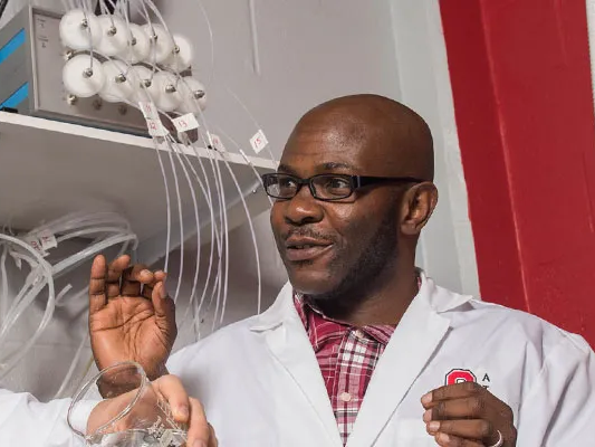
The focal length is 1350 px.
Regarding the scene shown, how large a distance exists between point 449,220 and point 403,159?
2.34 ft

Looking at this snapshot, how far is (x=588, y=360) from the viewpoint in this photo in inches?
80.6

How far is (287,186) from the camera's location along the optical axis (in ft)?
6.89

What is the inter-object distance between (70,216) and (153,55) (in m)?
0.31

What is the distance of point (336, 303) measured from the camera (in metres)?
2.10

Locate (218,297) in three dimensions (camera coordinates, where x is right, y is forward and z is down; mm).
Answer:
(-147, 2492, 137)

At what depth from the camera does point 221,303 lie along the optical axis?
251cm

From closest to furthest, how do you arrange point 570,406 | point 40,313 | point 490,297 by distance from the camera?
1. point 570,406
2. point 40,313
3. point 490,297

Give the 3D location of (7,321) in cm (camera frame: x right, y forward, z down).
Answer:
(-47, 217, 16)

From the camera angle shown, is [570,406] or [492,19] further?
[492,19]

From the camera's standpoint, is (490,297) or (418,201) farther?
(490,297)

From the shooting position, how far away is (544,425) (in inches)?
74.4

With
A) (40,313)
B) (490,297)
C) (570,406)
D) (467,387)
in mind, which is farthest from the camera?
(490,297)

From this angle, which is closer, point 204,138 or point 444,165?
point 204,138

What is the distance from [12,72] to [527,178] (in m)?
1.15

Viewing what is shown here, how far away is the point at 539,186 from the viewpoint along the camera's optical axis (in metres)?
2.70

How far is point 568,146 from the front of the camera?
8.68 feet

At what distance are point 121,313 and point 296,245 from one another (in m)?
0.45

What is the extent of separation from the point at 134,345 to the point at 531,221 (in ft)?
4.10

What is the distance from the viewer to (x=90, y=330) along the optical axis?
1671 mm

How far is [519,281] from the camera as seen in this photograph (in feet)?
8.87

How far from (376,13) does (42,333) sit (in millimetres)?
1196

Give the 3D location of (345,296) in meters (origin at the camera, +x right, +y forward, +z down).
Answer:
(0.07, 2.09, 0.11)
